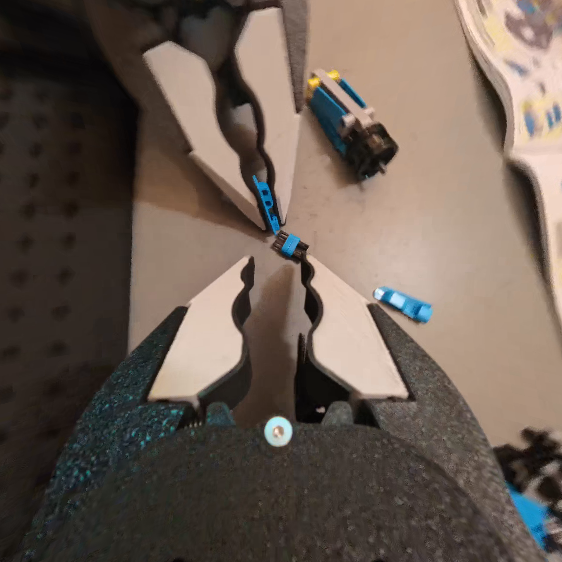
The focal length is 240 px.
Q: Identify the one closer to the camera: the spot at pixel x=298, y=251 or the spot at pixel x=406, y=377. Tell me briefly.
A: The spot at pixel x=406, y=377, I think.
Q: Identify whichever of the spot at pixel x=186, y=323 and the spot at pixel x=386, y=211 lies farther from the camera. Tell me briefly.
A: My answer is the spot at pixel x=386, y=211.
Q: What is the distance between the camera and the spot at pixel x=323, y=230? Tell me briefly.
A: 174 mm.
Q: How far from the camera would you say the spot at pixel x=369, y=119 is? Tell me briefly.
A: 160 mm, roughly.
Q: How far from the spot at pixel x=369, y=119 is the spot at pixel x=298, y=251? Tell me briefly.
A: Straight line: 101 mm.
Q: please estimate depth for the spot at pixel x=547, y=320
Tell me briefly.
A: About 170 mm from the camera.
